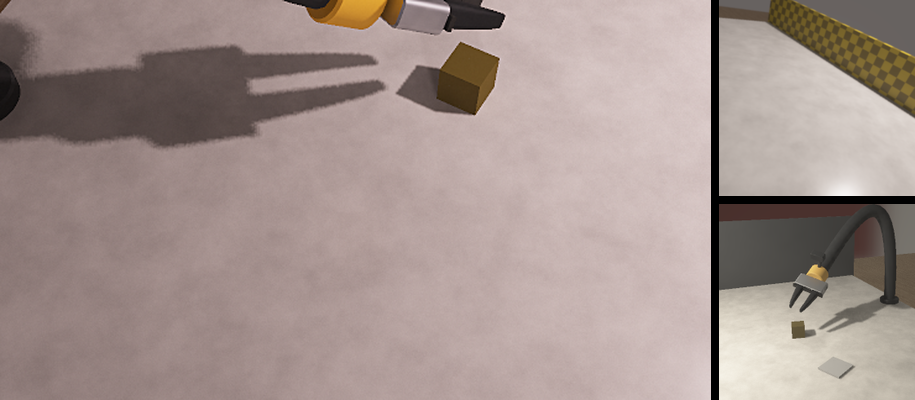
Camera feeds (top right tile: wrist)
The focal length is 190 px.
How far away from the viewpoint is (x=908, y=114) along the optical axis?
62.2 centimetres

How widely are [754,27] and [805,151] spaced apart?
0.78 metres

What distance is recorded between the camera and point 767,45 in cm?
78.6

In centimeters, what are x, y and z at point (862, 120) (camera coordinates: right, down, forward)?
(12.2, 6.0, 51.3)

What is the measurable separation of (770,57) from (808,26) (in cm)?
29.8

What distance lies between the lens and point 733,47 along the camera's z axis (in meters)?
0.68

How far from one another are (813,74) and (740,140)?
389mm

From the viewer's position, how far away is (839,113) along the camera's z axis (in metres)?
0.51

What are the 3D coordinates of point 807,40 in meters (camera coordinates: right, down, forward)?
(-0.045, -0.271, 0.910)

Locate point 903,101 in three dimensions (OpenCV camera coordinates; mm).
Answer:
(293, 14, 647)

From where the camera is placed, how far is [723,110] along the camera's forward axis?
0.40 m

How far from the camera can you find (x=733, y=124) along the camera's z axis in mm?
370

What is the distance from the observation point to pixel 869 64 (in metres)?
0.71

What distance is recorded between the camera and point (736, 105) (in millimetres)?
422

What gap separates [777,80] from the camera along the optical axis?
0.56m
